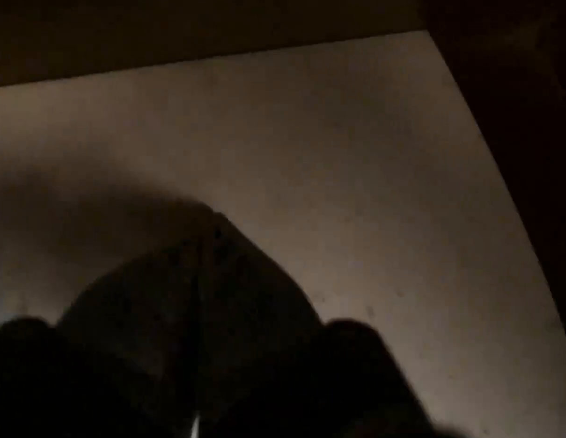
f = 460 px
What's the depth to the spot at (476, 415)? I'd say 144 mm.
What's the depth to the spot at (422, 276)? I'd say 141 mm.
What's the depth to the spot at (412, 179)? I'd say 147 mm.
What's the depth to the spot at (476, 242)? I'd say 152 mm.
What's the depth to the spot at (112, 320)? I'd say 80 mm.
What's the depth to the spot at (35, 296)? I'd say 99 mm.
